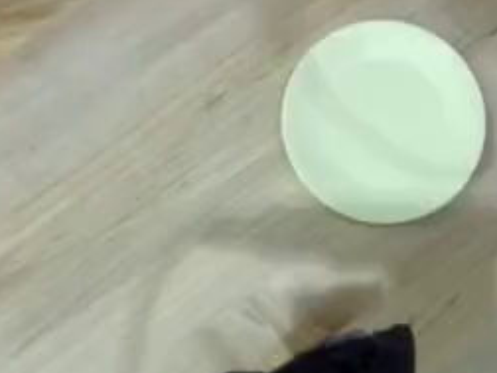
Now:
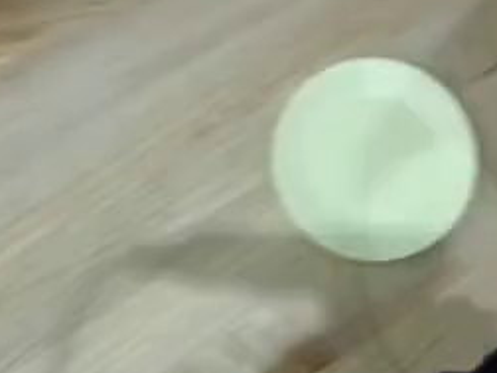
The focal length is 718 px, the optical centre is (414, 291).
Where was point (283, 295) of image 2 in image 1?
[297, 258]
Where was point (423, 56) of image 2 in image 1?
[427, 16]
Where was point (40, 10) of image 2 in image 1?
out of view
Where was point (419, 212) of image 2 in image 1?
[429, 172]
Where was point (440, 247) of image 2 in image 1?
[453, 207]
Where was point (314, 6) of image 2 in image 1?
out of view
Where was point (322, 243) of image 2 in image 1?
[333, 207]
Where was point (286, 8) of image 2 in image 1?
out of view
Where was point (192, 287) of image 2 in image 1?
[209, 252]
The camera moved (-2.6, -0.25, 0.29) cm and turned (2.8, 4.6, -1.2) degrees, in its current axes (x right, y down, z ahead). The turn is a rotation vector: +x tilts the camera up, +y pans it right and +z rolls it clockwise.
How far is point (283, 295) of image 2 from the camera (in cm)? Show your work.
Same point in image 1: (297, 258)
Lens distortion: small
Without the rotation = (297, 258) rotated by (-2.8, -4.6, 1.2) degrees = (237, 290)
Disparity in x = 237 − 283 = -46 px
Pixels from centre = 237 − 414 = -177 px
Depth = (focal length × move right − pixels from centre × move ahead) ÷ disparity = (718 × (-2.6) − (-177) × 0.29) ÷ (-46) = (-1866.8 − (-51.33)) ÷ (-46) = -1815.47 ÷ (-46) = 39.5 cm
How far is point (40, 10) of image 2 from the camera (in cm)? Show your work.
Same point in image 1: out of view, so can't triangulate
Estimated depth ≈ 38.6 cm
